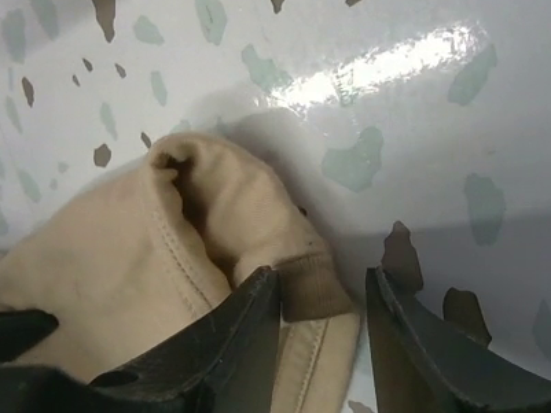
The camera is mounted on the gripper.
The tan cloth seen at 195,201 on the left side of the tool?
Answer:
yep
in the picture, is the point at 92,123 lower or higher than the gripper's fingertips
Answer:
higher
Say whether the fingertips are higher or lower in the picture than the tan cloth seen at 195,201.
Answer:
lower
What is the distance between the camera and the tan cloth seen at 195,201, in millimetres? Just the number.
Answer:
166
